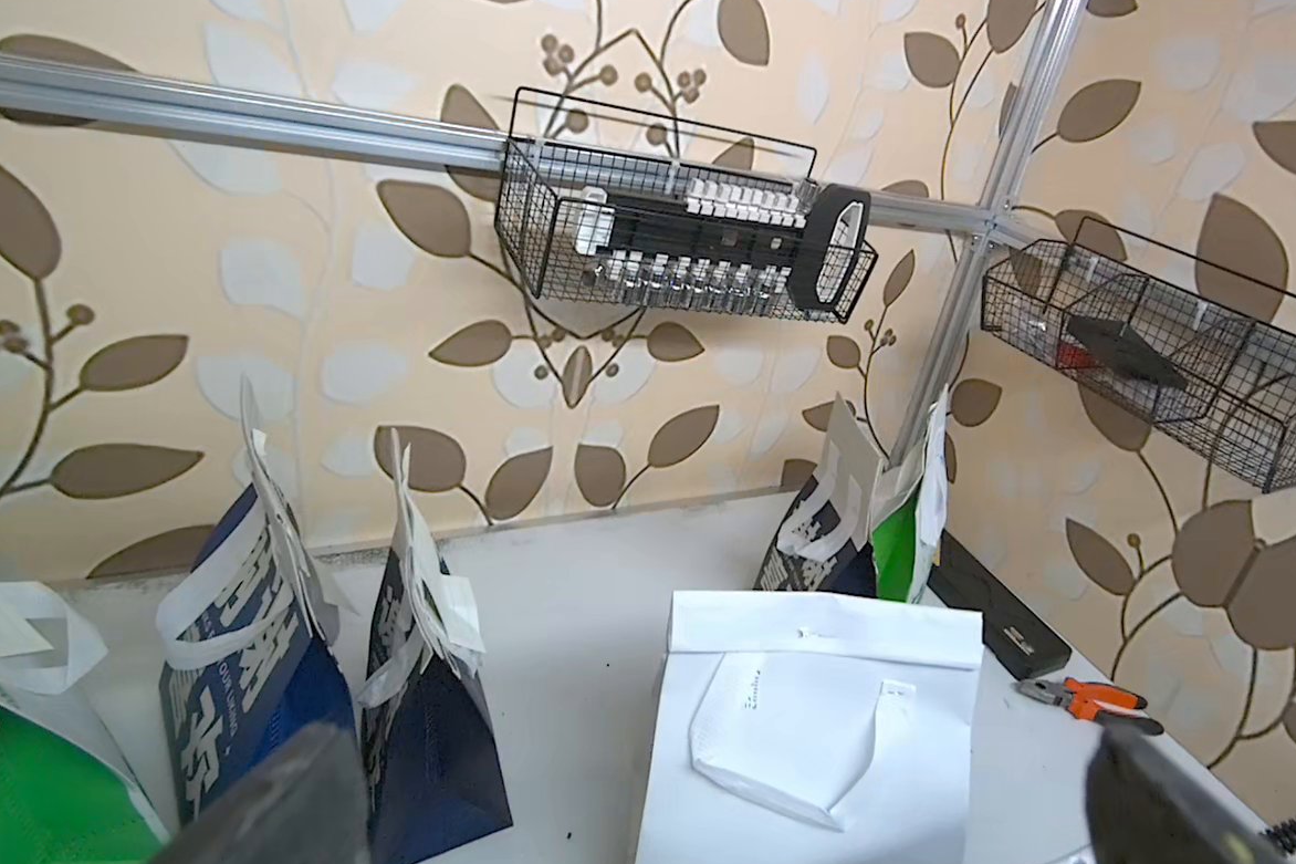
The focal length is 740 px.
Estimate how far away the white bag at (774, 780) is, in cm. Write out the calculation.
Physical size ≈ 22.4 cm
Opposite edges: (650, 770), (968, 798)
Apparent size = √((968 − 650)² + (798 − 770)²) = 319 px
Depth = focal length × physical size / apparent size = 740 × 22.4 / 319 = 52.0 cm
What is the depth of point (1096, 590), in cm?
97.9
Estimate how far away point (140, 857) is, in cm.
46.2
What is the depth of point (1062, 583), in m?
1.020
